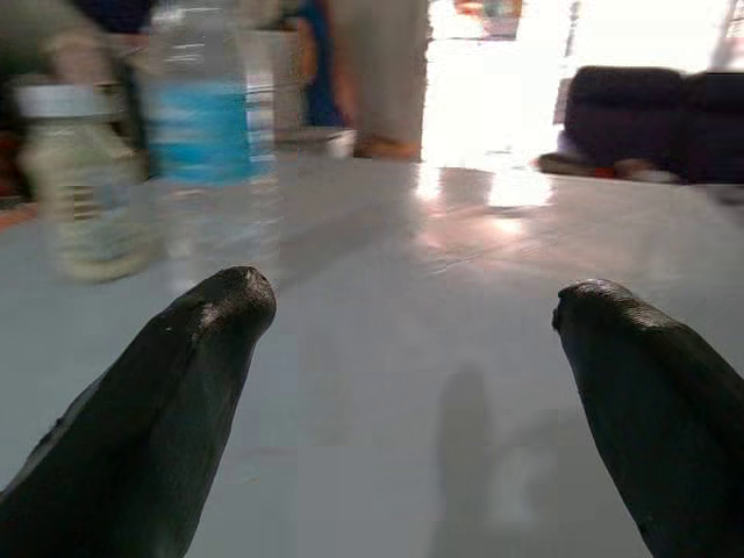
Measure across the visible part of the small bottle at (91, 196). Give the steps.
True size ~ 13.5 cm
Opposite edges: (55, 85), (117, 277)
Size in pixels = sqrt((117 - 55)**2 + (277 - 85)**2) = 202 px
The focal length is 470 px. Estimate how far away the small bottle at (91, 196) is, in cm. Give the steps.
Depth = focal length * true size / size in pixels = 470 * 13.5 / 202 = 31.4 cm
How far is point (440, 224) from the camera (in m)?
0.498
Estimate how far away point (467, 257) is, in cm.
41.6
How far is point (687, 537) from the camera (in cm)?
6.4
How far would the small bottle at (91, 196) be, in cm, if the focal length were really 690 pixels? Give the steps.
Depth = focal length * true size / size in pixels = 690 * 13.5 / 202 = 46.1 cm
